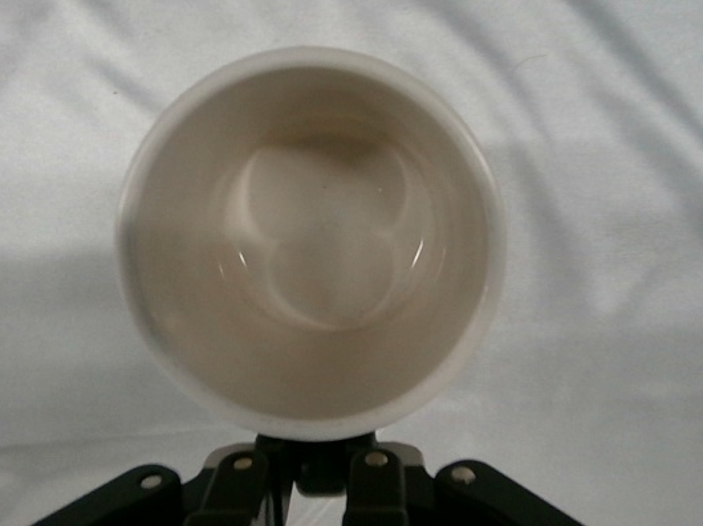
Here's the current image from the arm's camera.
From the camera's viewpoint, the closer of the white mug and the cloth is the white mug.
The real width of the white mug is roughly 0.10 meters.
